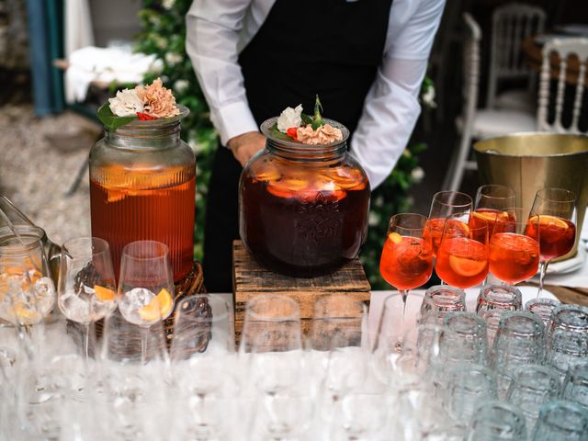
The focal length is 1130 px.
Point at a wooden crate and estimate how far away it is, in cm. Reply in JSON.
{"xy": [291, 287], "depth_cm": 192.4}
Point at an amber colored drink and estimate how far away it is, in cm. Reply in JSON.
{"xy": [303, 220], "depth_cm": 187.2}
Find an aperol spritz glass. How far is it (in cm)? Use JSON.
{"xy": [553, 225], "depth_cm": 203.3}
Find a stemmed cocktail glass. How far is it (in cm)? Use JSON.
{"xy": [145, 286], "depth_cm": 174.3}
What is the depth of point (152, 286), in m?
1.751
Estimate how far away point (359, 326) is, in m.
1.579
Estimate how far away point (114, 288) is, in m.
1.780
